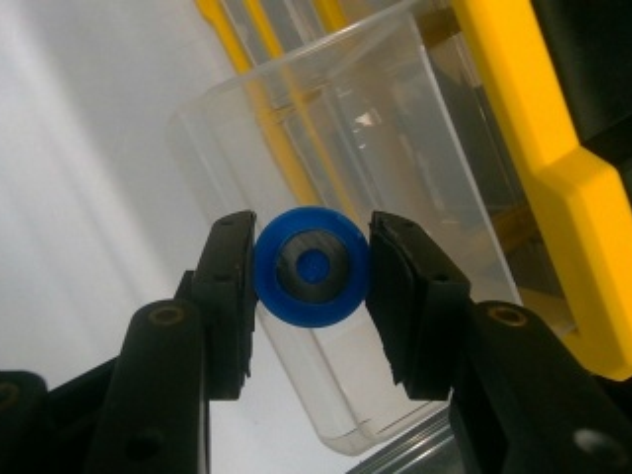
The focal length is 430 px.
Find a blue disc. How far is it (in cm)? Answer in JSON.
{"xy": [311, 247], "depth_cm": 9.0}
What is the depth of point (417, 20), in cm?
13.8
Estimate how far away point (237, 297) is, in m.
0.077
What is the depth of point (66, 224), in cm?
38.2
